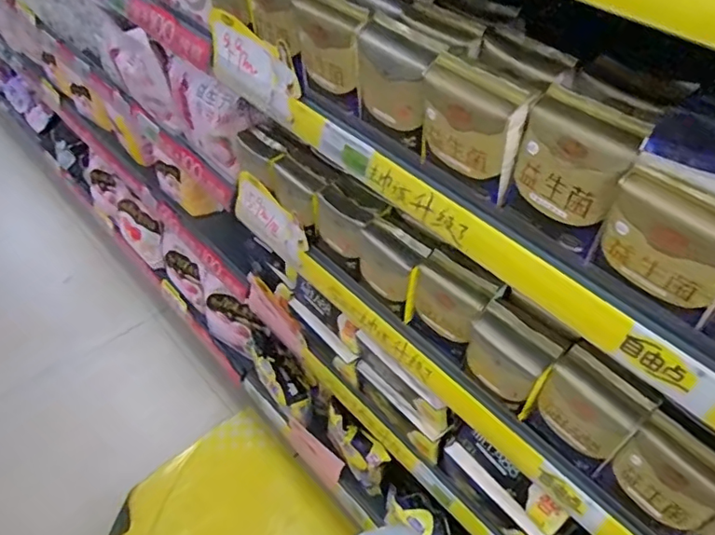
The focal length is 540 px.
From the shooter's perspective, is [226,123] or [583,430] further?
[226,123]

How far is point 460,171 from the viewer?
48.7 centimetres

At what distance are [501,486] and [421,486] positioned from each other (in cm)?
19.2

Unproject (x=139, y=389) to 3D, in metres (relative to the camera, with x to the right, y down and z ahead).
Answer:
(-0.546, 0.305, 1.343)

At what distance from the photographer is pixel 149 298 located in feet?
4.66

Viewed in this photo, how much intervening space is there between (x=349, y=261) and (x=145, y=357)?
33.40 inches

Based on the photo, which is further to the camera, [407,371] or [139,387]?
[139,387]

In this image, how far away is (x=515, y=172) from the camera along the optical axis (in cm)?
46.3

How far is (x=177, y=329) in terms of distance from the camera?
1372 millimetres

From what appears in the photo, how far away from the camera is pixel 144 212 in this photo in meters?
1.27

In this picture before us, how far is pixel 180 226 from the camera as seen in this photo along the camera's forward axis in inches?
46.44

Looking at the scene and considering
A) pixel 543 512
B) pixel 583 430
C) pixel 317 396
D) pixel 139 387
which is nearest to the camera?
pixel 583 430

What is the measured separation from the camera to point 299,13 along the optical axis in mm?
542

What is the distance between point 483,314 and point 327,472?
61.3 cm

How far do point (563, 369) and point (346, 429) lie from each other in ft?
1.74

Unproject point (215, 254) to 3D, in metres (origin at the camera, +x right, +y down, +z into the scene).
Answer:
(-0.294, -0.026, 1.116)

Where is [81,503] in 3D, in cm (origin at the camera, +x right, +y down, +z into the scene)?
(-56.7, 48.5, 109.8)

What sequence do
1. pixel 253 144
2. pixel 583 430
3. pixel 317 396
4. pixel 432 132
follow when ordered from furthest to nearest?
pixel 317 396 > pixel 253 144 > pixel 583 430 > pixel 432 132

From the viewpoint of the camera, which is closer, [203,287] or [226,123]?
[226,123]

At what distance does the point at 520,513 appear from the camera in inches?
27.68

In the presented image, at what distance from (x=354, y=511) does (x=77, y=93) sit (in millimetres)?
1141

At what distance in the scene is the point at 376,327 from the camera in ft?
2.43

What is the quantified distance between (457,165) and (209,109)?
45.9 centimetres
